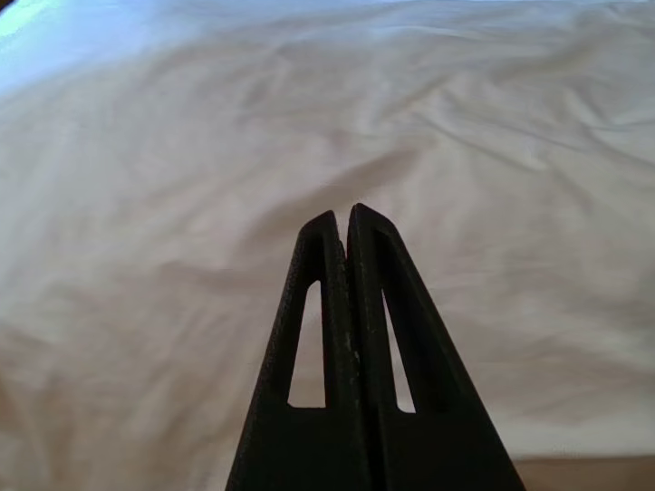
distance the spot at column 638, row 482 and the spot at column 482, row 10
Report lengths in mm.
438
Check which of the spot at column 430, row 128 and the spot at column 559, row 303 is farther from the camera.
spot at column 430, row 128
Estimate depth: the spot at column 638, row 482. Report lengths in mm.
342
Identify whichever of the spot at column 482, row 10 and the spot at column 242, row 160 lies farther from the camera.
spot at column 482, row 10
does the spot at column 346, row 198 sit further than 170 mm away from the lens
Reply YES or NO.
YES
